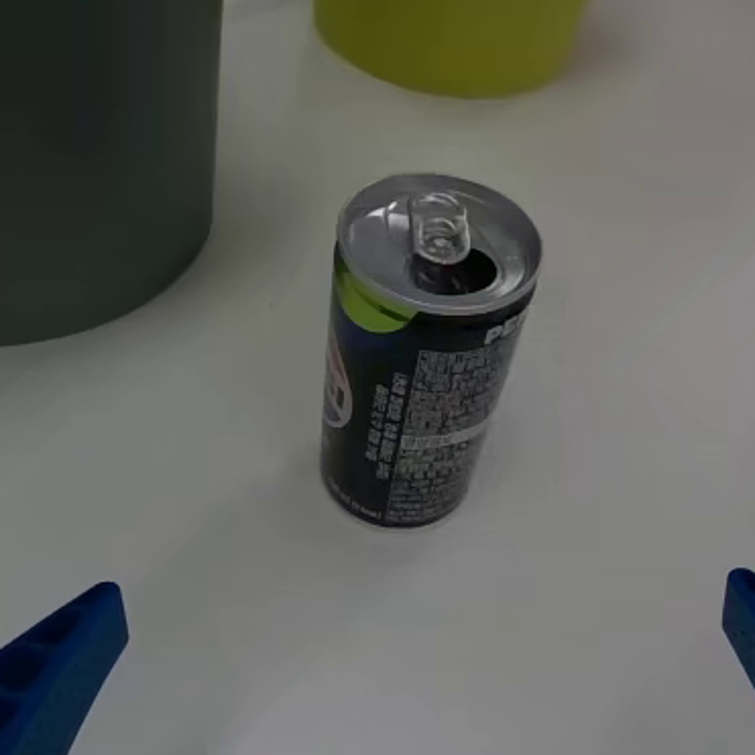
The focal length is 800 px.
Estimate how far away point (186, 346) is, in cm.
29.9
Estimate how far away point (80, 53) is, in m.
0.221
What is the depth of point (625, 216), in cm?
38.8
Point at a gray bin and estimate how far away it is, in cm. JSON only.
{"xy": [70, 27], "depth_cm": 21.4}
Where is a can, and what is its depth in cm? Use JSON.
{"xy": [426, 353], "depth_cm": 19.5}
